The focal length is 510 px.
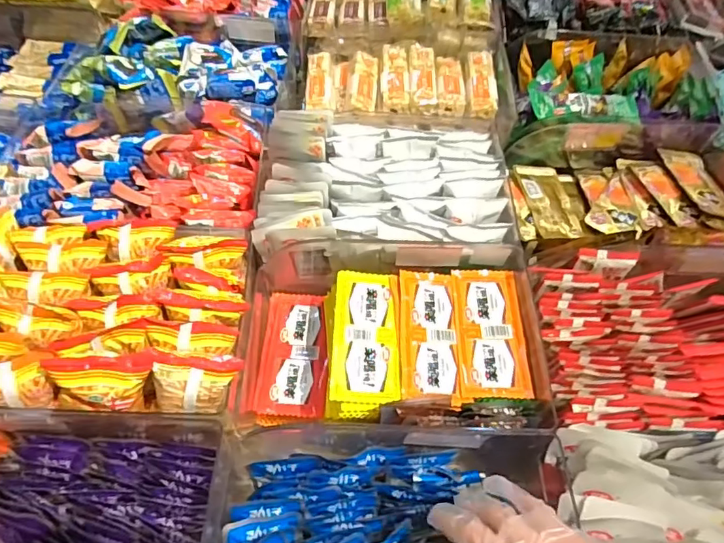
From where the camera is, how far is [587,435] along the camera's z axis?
426mm

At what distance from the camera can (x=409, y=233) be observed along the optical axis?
0.549m

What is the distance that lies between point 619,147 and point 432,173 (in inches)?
11.25

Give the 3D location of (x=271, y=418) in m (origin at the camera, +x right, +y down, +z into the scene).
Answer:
(-0.093, 0.152, 0.527)

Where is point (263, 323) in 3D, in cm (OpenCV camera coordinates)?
(-11.6, 6.1, 59.9)

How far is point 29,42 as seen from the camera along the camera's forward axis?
2.518 feet

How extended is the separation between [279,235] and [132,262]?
14.5 centimetres

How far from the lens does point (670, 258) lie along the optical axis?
0.589 m

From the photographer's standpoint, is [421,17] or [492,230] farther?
[421,17]

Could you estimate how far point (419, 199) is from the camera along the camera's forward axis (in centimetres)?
57.8

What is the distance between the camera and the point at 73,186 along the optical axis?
0.576 m

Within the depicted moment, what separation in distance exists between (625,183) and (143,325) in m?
0.605

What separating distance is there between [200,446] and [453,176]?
1.327 ft

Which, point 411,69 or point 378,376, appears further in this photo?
point 411,69

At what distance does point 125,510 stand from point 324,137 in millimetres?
437

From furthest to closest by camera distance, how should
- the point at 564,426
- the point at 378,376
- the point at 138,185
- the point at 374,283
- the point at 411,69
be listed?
the point at 411,69 → the point at 138,185 → the point at 374,283 → the point at 378,376 → the point at 564,426

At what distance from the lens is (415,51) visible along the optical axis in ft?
2.415

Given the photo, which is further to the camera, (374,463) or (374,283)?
(374,283)

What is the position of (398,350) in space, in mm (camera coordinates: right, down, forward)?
(36, 78, 501)

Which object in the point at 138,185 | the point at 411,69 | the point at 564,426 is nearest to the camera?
the point at 564,426

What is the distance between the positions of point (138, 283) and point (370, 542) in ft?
1.027

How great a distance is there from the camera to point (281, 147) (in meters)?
0.613

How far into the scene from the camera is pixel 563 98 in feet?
2.244
